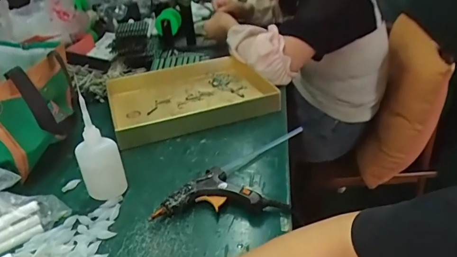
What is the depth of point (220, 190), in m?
0.488
